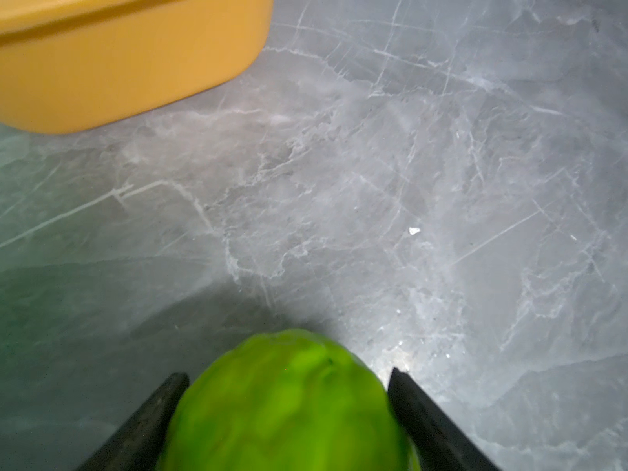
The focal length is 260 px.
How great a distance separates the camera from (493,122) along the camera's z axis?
170mm

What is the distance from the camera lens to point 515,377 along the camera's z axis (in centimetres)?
14.3

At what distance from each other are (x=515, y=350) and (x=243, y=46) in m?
0.195

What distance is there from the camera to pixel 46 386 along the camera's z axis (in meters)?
0.097

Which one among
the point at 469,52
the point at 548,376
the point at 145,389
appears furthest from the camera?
the point at 469,52

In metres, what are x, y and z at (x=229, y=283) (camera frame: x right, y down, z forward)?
(-0.040, 0.021, 0.119)

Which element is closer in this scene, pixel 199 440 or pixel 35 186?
pixel 199 440

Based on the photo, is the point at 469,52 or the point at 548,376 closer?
the point at 548,376

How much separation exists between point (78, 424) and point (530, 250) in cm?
23.4

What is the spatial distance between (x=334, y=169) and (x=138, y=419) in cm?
12.2

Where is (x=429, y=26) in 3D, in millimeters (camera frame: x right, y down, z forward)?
(72, -123, 173)

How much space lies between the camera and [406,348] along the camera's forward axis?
0.133 meters

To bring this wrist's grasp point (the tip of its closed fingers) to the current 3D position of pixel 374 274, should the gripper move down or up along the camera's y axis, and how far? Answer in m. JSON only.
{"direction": "up", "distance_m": 0.032}

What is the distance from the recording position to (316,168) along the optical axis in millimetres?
139

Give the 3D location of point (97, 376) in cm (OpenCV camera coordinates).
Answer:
(-9.0, 5.5, 10.1)

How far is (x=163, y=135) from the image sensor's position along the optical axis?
124 mm

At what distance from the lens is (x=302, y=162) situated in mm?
138

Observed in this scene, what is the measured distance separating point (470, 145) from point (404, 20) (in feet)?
0.276

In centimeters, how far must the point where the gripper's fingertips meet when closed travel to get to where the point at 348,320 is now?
4.3

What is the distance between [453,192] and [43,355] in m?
0.208

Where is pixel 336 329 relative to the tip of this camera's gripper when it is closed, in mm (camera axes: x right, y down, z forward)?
(17, -9, 32)

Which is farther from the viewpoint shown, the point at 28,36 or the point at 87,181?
the point at 87,181

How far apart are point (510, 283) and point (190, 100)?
19.4 centimetres

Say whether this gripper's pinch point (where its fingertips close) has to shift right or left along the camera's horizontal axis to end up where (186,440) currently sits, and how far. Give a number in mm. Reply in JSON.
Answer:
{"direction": "left", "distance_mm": 23}

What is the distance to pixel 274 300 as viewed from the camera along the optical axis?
12.3cm

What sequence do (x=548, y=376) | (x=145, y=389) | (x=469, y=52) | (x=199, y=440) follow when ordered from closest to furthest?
(x=199, y=440)
(x=145, y=389)
(x=548, y=376)
(x=469, y=52)

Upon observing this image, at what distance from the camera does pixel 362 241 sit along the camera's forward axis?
0.137 metres
